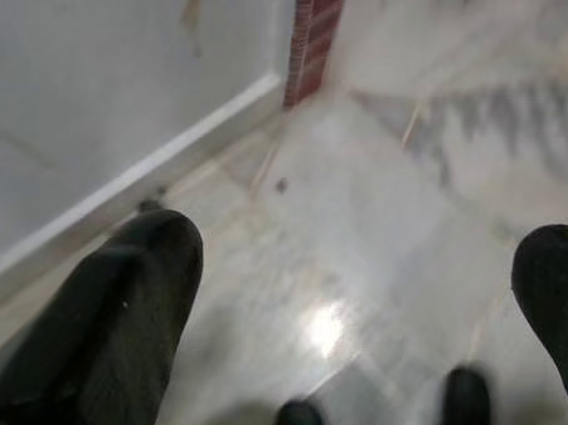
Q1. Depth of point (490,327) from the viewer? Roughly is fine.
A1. 0.67 m.

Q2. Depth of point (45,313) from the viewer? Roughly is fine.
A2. 0.07 m.

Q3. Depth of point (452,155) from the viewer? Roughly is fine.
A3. 0.73 m.

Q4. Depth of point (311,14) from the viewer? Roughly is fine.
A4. 0.51 m.

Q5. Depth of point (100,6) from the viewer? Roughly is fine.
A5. 0.36 m.

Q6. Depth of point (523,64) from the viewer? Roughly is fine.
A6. 0.78 m.

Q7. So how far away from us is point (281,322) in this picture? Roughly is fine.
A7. 0.67 m.

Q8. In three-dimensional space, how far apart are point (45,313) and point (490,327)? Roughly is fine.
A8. 0.69 m.

